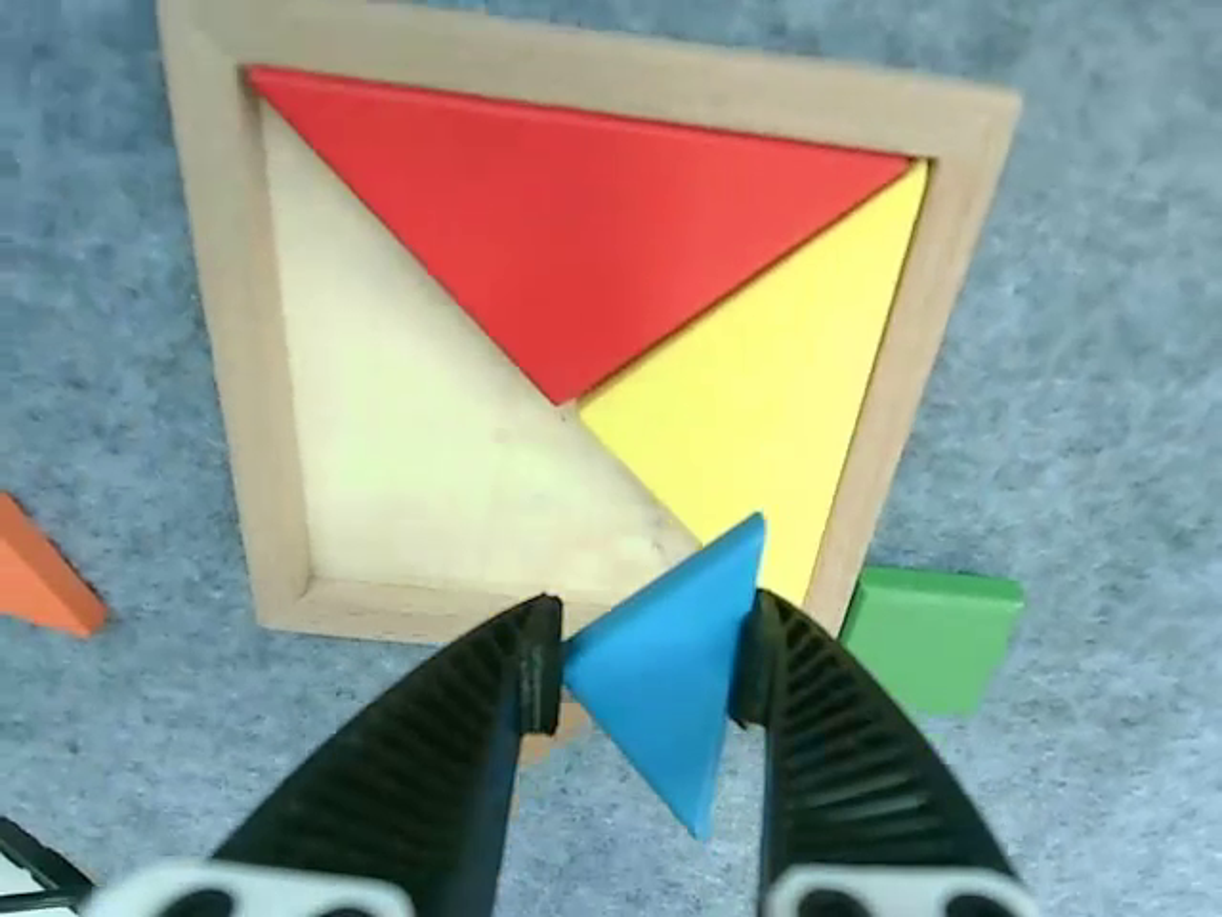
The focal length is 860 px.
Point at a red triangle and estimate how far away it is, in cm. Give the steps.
Pixel: (583, 230)
Opposite edges: (539, 386), (578, 111)
Apparent size = √((578 − 539)² + (386 − 111)²) = 278 px
Real size ≈ 4.5 cm
Depth = focal length × real size ÷ apparent size = 860 × 4.5 ÷ 278 = 13.9 cm
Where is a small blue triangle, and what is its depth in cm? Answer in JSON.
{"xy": [652, 667], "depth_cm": 11.8}
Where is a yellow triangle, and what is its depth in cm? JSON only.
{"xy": [732, 419], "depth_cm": 15.2}
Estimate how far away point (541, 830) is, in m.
0.23
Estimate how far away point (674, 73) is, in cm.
12.3
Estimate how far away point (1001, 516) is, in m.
0.17
